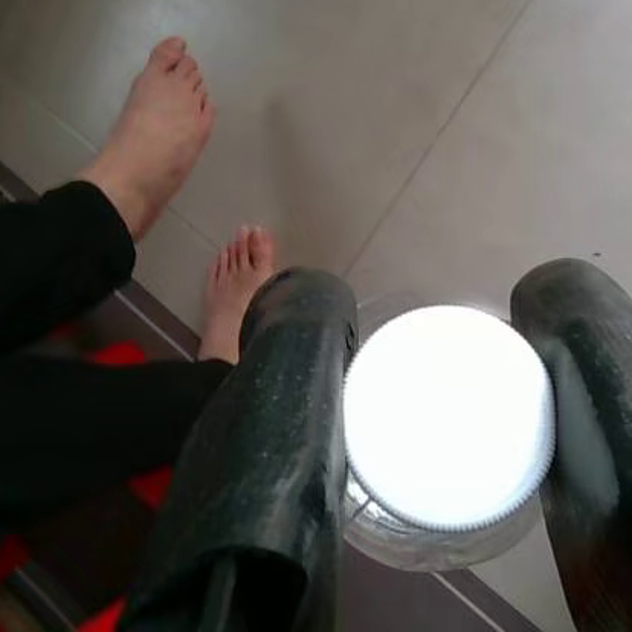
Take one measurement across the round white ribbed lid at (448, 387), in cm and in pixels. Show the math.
Physical size ~ 2.7 cm
Edges: (448, 306), (448, 532)
Apparent size = 532 - 306 = 226 px
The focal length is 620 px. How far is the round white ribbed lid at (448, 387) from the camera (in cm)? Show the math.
Distance from the camera = focal length * physical size / apparent size = 620 * 2.7 / 226 = 7.4 cm
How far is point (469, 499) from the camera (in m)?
0.07
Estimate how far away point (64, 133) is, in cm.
85.6
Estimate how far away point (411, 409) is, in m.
0.07
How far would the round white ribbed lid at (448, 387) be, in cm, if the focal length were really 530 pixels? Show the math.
Distance from the camera = focal length * physical size / apparent size = 530 * 2.7 / 226 = 6.3 cm
